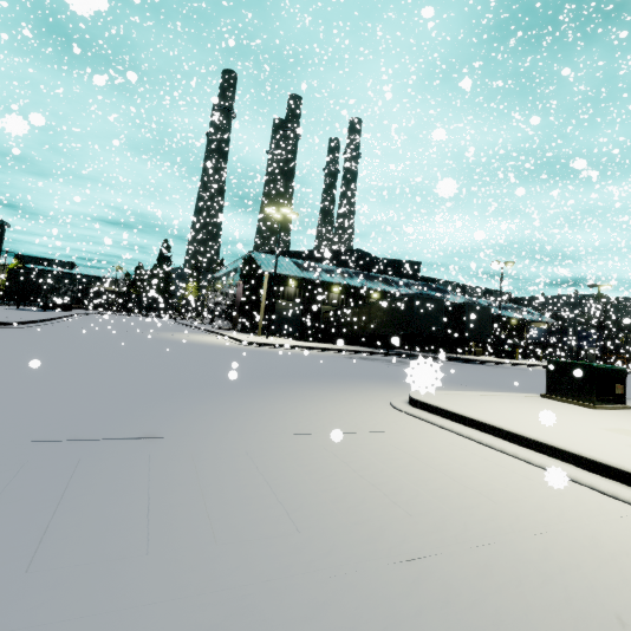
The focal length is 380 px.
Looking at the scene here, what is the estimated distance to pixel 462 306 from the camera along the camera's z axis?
28.3m

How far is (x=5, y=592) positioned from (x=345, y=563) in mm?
1919

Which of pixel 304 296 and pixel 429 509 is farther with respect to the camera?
pixel 304 296

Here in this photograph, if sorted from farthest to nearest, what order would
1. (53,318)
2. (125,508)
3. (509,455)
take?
(53,318) > (509,455) > (125,508)

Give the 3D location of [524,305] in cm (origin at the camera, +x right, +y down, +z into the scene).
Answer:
(3546, -182, 6222)

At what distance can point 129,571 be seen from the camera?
244cm

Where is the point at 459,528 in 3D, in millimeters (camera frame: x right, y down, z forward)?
(1228, 1795, 3273)

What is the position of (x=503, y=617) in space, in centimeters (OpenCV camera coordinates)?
(111, 175, 227)

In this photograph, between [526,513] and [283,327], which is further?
[283,327]

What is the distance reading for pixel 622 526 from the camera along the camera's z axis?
140 inches

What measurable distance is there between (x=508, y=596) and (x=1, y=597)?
2.89m

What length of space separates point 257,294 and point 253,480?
33958 millimetres

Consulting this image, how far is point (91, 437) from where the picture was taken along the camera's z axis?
15.4 ft

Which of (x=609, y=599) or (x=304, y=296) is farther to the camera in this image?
(x=304, y=296)

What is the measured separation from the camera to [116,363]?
10.9 metres

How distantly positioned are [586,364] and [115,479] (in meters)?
10.5

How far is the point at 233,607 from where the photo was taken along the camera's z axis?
7.24ft

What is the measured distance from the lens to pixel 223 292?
49276mm

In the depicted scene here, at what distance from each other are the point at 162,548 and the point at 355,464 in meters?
2.39

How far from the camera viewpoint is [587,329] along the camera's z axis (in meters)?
55.9

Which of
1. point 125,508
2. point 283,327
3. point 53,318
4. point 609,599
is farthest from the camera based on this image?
point 283,327

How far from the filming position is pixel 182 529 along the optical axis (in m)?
2.91

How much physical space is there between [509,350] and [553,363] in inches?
1182
